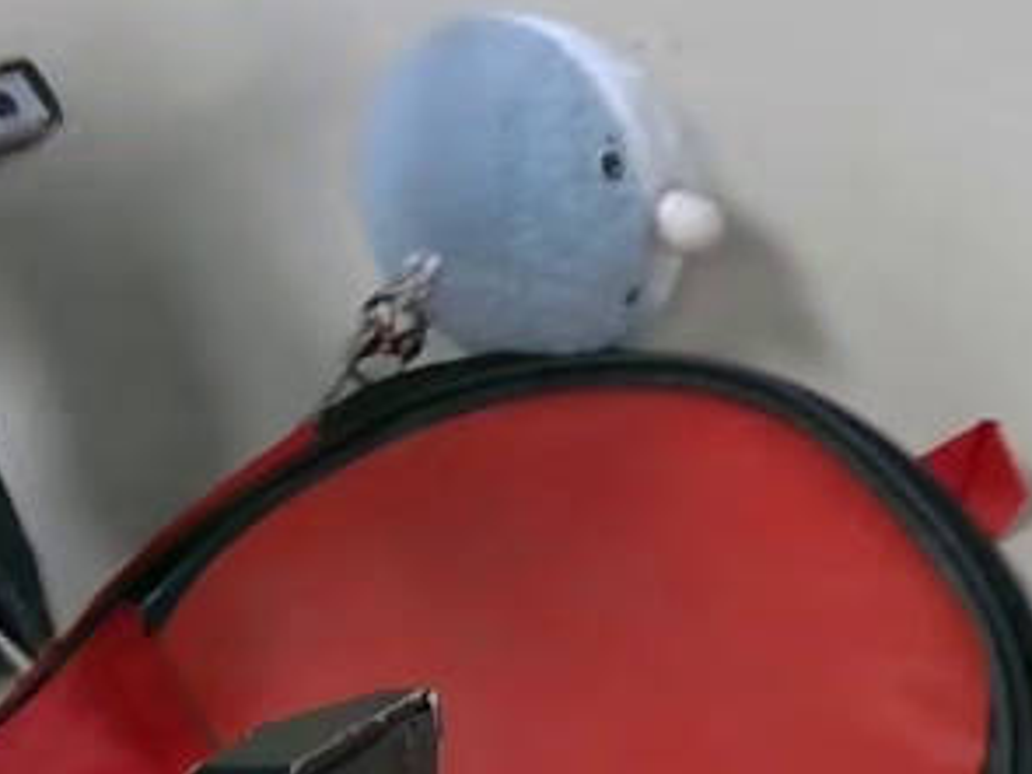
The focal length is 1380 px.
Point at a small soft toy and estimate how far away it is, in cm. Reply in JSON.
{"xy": [526, 162], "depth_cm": 28.9}
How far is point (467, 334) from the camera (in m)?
0.308
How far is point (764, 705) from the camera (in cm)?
26.9
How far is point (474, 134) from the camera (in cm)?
29.0
